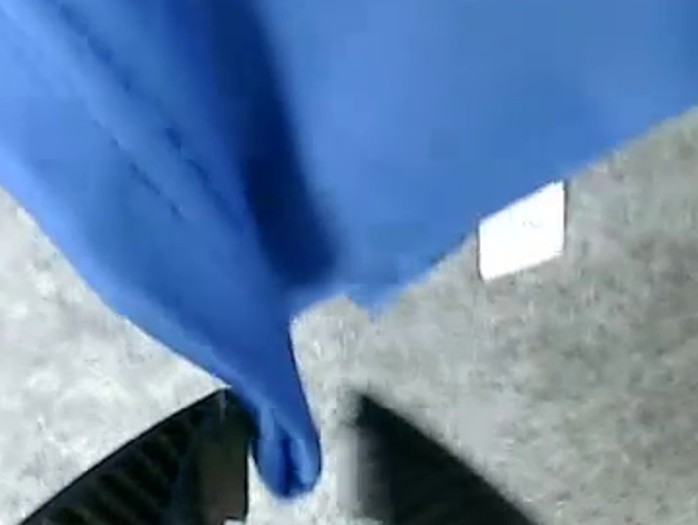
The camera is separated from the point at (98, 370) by 6.0in.
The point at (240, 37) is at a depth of 4.8in.
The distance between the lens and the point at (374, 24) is 4.8in.
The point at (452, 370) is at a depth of 6.3in.
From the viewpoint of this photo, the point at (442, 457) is 4.5in away.
